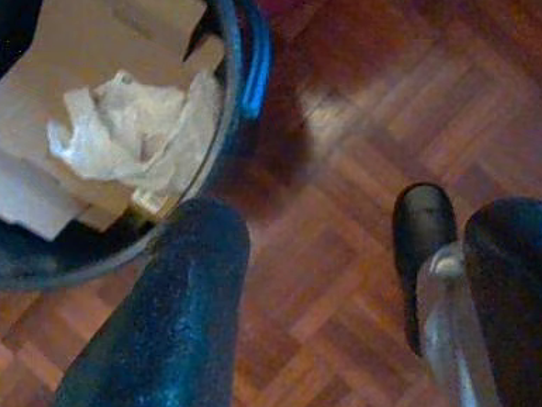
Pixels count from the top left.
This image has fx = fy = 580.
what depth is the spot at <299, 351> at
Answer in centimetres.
That's 66.1 cm.
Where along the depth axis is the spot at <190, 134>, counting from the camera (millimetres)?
Looks like 478 mm.
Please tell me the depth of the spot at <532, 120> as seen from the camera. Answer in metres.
0.613 m, roughly.
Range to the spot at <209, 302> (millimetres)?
Looks like 72 mm.
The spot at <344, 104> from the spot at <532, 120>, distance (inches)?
I get 8.3 in.
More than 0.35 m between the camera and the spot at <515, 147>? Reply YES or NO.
YES
